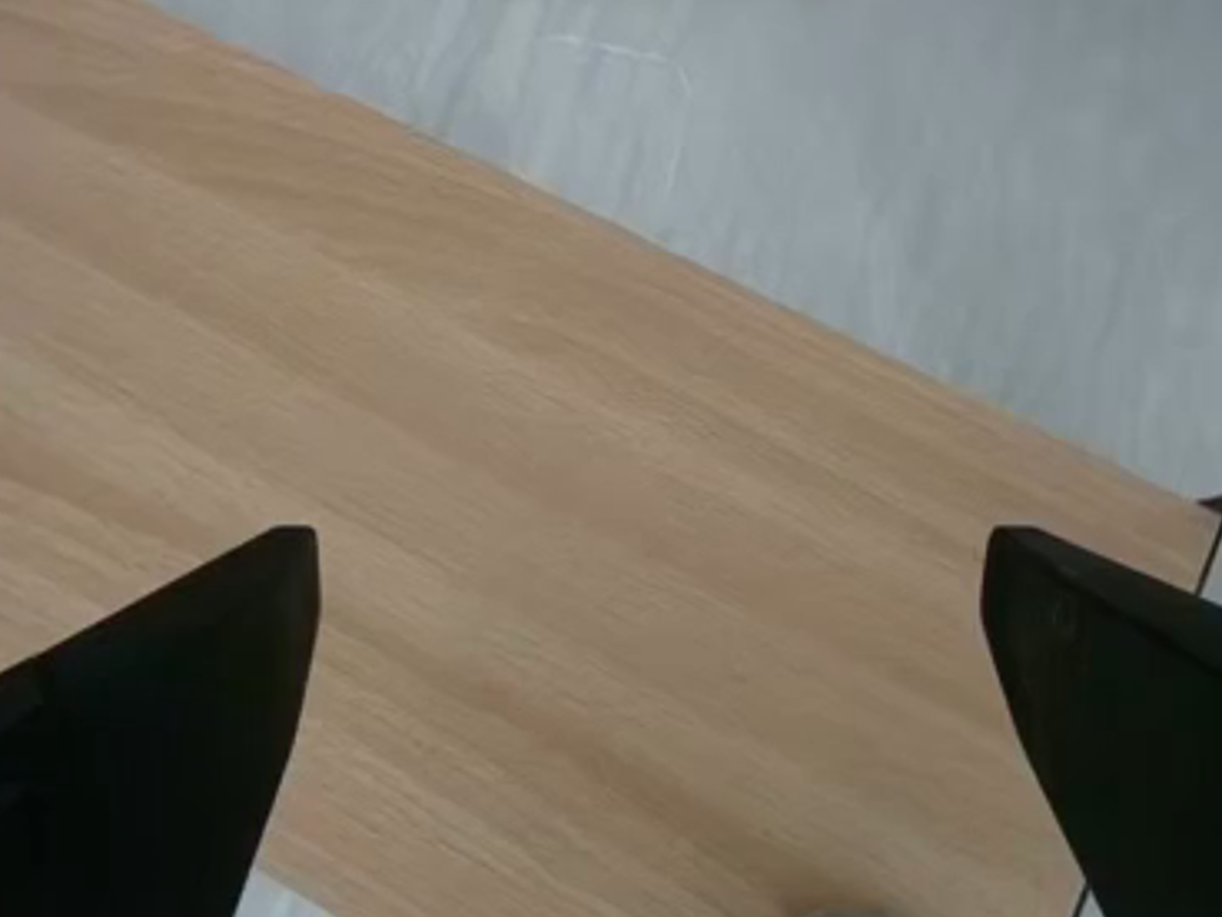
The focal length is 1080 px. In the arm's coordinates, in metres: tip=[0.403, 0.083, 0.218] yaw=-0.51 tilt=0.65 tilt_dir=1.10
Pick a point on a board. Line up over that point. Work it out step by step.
Board: pixel (466, 407)
Going straight down, the gripper lands at: (605, 656)
Error right in the image ~ -0.038 m
Error up in the image ~ 0.067 m
Image right, in the arm's axes = (cos(yaw), sin(yaw)) = (cos(-0.51), sin(-0.51)) = (0.873, -0.488)
Image up, in the arm's axes = (-sin(yaw), cos(yaw)) = (0.488, 0.873)
Move = error right * image right + error up * image up = -0.038 * (0.873, -0.488) + 0.067 * (0.488, 0.873) = (0.000, 0.077) m
New position = tip + move = (0.403, 0.083) + (0.000, 0.077) = (0.403, 0.160) m
Distance to move = sqrt(0.000**2 + 0.077**2) = 0.077 m
Already lined up (within 0.02 m)? 0.077 >= 0.02, so no
